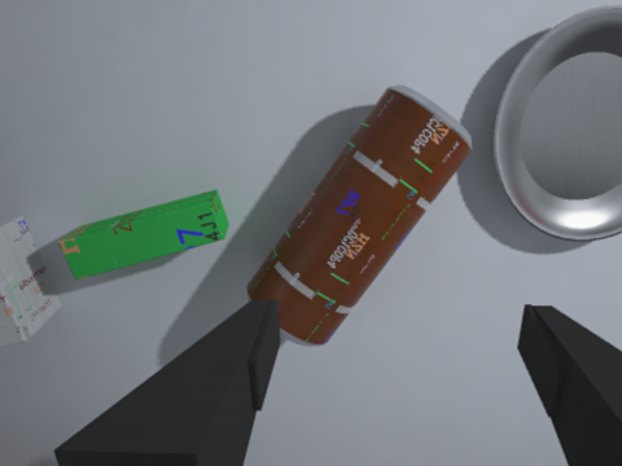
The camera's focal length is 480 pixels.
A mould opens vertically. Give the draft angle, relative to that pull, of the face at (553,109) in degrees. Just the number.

90

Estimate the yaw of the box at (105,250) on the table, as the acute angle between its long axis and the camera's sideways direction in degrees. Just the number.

15

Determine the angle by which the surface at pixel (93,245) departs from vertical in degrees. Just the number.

90

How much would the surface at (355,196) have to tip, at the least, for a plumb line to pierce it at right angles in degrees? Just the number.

32

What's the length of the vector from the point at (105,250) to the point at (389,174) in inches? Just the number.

6

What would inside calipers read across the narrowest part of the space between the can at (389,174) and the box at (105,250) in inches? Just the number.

1

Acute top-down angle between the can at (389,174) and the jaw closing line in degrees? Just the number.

54

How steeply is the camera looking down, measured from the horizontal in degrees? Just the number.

73

